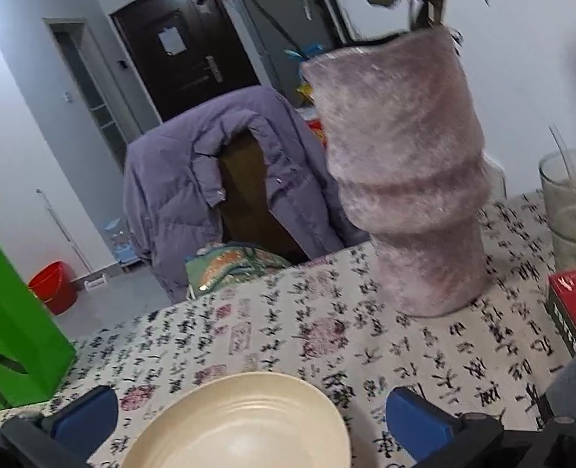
Need to know if the spot at pixel (206, 420) is further from the camera than the spot at pixel (60, 79). (Y/N) N
The spot at pixel (159, 367) nearer to the lens than the spot at pixel (123, 69)? (Y/N) Y
How much distance separates the camera from the spot at pixel (11, 266)? No need to be exact. Spell it out. Four hundred eighty-two millimetres
How far is the spot at pixel (21, 149) from where the picture was taken? No need to be exact. Spell it out. Two thousand four hundred one millimetres
The spot at pixel (159, 367) and the spot at pixel (11, 266): distance? No need to be exact. Spell it out. Two hundred sixty-four millimetres
Could you estimate how far the spot at pixel (462, 185) is from the camera? No need to be exact. Spell it out. Two hundred ninety-nine millimetres
